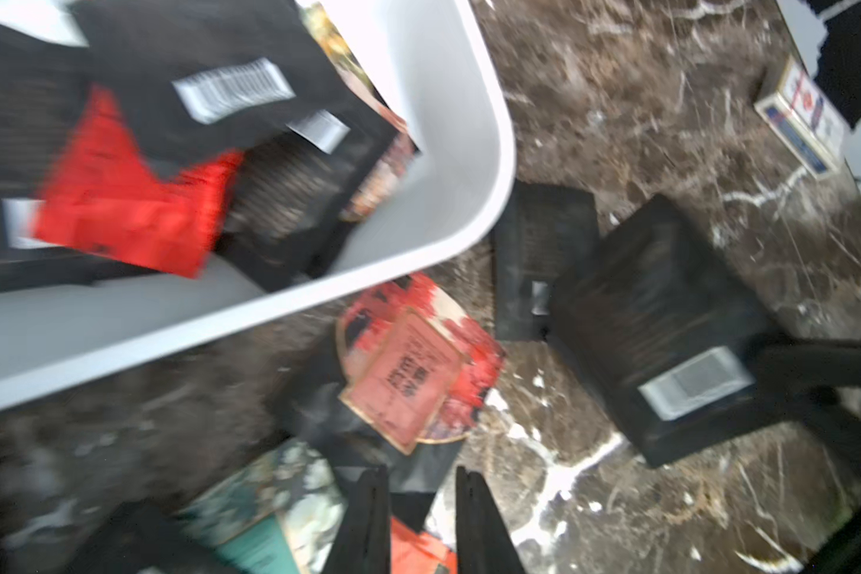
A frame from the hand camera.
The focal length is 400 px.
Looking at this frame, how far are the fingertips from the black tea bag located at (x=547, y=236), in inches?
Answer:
6.4
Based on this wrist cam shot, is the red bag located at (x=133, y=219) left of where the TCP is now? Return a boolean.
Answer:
true
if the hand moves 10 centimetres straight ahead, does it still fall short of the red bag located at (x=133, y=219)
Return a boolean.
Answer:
false
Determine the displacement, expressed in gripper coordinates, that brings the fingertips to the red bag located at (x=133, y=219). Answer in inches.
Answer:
4.2 to the left, 1.5 up, 2.7 forward
